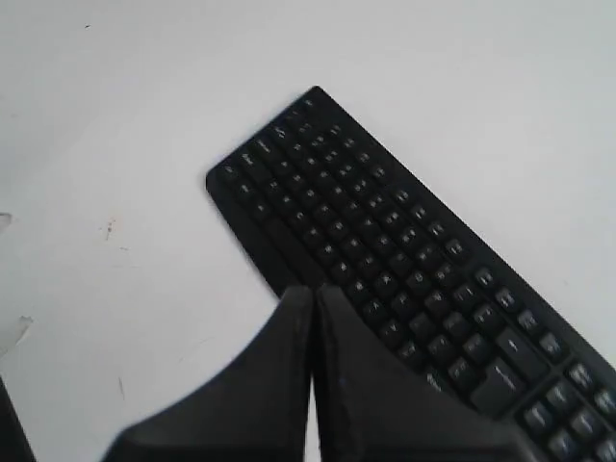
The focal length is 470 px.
Project the fingertip-to-keyboard near (x=323, y=209) vector onto the approach axis: how long is it? A rough figure will do.
=> 263 mm
From the wrist camera, does the keyboard near (x=323, y=209) show up left or right of the gripper?
=> Right
